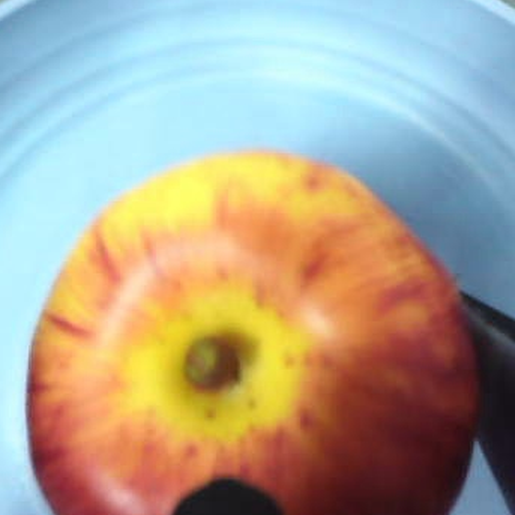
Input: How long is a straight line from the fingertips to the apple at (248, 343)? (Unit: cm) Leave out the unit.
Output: 4.0
